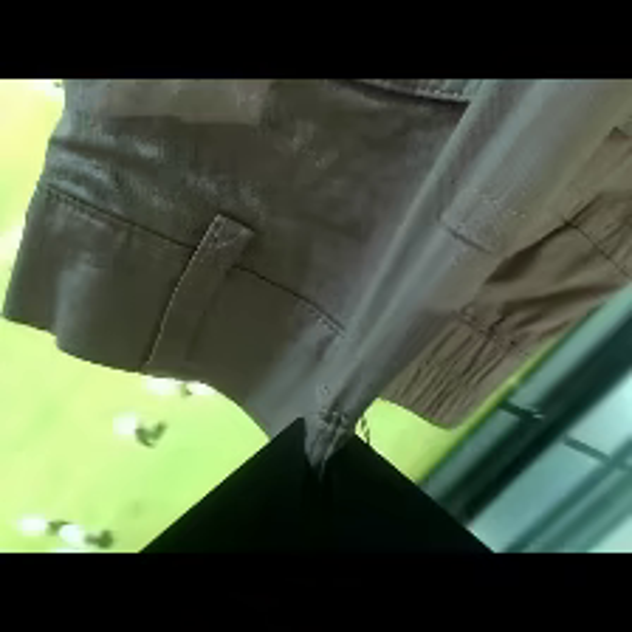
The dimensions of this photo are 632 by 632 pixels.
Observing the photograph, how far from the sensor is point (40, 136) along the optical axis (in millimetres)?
210

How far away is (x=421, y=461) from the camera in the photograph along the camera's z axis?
0.273 m

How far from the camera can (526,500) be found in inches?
11.14

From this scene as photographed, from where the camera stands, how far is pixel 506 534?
0.293 meters

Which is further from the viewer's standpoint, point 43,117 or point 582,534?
point 582,534

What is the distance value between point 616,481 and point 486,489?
0.174 feet

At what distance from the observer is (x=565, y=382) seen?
25.2 cm

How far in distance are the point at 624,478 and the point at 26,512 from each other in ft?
0.831

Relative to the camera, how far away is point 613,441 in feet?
0.880

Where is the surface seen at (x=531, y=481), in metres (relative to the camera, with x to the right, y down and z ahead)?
(0.097, 0.063, 0.278)

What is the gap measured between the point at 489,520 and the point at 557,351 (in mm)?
87

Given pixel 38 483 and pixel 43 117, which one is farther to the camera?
pixel 38 483

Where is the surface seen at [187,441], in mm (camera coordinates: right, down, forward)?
(-43, 46, 273)

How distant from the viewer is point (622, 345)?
244 millimetres

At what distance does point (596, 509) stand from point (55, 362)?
0.750 ft

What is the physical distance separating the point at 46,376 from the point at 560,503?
0.704 feet

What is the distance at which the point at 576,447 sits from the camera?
269 mm

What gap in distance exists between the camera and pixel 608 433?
0.872 feet

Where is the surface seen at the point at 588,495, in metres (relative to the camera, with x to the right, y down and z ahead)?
(0.122, 0.070, 0.282)

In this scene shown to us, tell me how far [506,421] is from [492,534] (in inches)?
2.41
